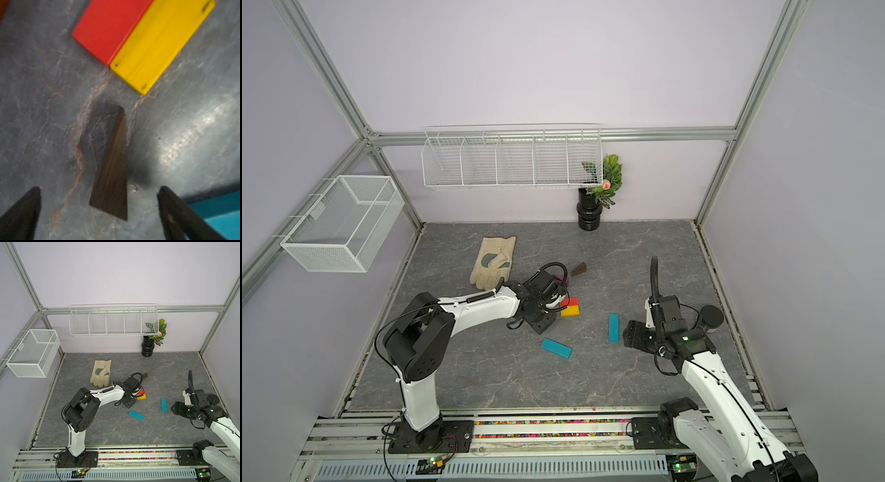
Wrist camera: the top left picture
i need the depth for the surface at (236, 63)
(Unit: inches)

4.0in

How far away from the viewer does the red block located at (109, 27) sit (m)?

0.080m

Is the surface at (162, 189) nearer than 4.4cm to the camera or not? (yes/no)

No

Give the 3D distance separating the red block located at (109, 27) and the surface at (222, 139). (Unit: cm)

10.6cm

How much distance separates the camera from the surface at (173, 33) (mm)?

83mm

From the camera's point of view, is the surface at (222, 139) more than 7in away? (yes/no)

No

